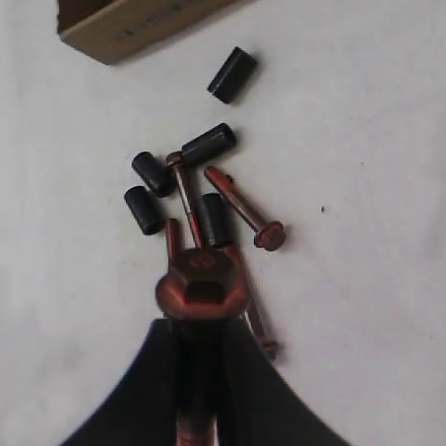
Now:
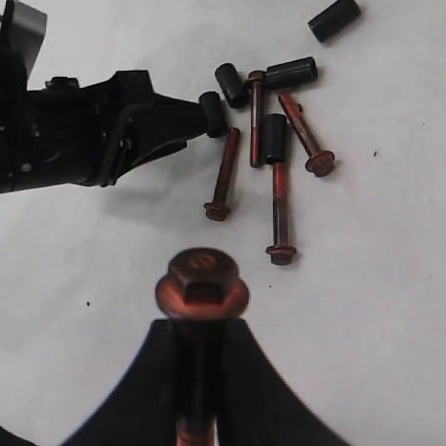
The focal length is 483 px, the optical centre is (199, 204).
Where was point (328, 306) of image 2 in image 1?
[332, 399]
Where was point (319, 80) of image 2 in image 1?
[239, 144]
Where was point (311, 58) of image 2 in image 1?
[224, 124]
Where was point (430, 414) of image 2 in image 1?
out of view
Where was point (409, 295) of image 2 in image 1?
[415, 364]
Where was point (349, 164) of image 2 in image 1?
[300, 228]
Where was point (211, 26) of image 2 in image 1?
[114, 115]
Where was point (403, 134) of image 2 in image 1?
[344, 179]
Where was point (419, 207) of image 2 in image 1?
[390, 257]
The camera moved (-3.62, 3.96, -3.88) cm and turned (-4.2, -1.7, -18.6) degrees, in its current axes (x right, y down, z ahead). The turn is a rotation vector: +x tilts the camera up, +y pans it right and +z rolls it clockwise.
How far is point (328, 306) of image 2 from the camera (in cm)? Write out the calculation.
Match in image 1: (332, 399)
Lens distortion: small
With the camera's turn undone = (332, 399) rotated by (4.2, 1.7, 18.6) degrees = (281, 394)
Disparity in y = 394 - 306 = 88 px
Pixels from centre = 394 - 204 = 190 px
Depth = (focal length × move down - pixels from centre × move ahead) / disparity = (483 × 3.96 - 190 × (-3.88)) / 88 = (1912.68 - (-737.2)) / 88 = 2649.88 / 88 = 30.1 cm
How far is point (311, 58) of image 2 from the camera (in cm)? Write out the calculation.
Match in image 1: (224, 124)
Lens distortion: small
With the camera's turn undone = (224, 124) rotated by (4.2, 1.7, 18.6) degrees = (269, 102)
Disparity in y = 102 - 58 = 44 px
Pixels from centre = 102 - 204 = -102 px
Depth = (focal length × move down - pixels from centre × move ahead) / disparity = (483 × 3.96 - (-102) × (-3.88)) / 44 = (1912.68 - 395.76) / 44 = 1516.92 / 44 = 34.5 cm
